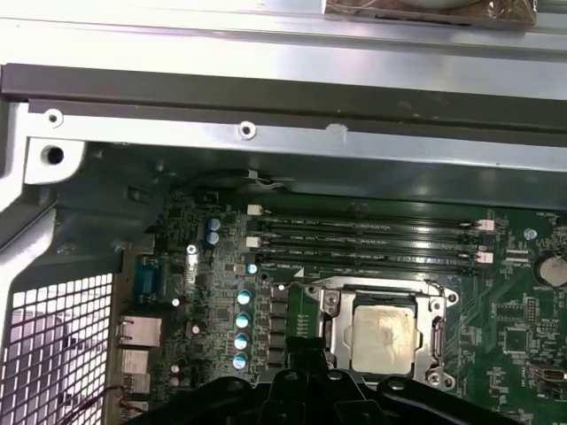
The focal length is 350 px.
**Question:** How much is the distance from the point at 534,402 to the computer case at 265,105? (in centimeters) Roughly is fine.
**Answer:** 27 centimeters

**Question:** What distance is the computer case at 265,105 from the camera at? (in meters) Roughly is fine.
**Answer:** 0.09 meters

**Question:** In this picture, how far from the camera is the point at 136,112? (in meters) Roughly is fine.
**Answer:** 0.09 meters

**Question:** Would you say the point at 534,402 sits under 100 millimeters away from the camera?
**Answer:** No

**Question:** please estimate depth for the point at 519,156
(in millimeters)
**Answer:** 89 millimeters

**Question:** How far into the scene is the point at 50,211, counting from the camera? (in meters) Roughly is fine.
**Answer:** 0.10 meters

